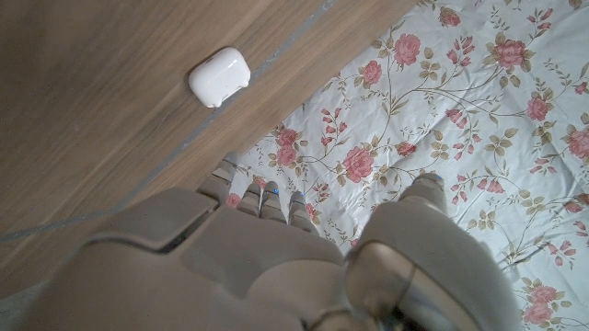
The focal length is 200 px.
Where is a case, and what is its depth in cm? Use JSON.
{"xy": [219, 75], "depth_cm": 20.2}
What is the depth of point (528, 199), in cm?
48.7
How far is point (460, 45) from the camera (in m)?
0.463
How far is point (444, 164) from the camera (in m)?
0.506
